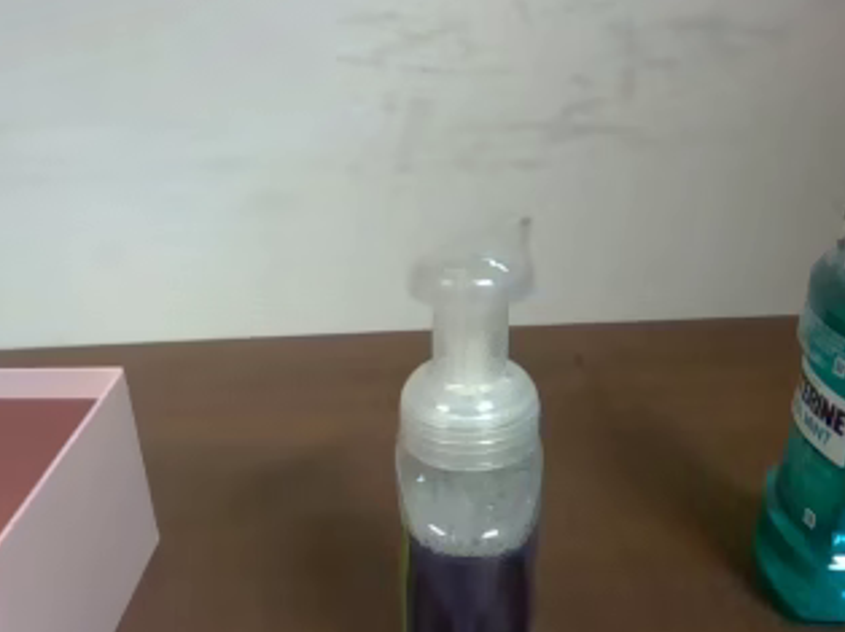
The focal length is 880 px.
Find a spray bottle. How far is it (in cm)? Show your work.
Location: (472, 399)
Edges: (399, 492), (539, 492)
Size in the image = 539 − 399 = 140 px
Physical size ≈ 4.1 cm
Distance = focal length × physical size / size in the image = 880 × 4.1 / 140 = 25.8 cm
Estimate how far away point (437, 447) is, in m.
0.242
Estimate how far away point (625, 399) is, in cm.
51.4
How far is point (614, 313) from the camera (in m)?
0.614
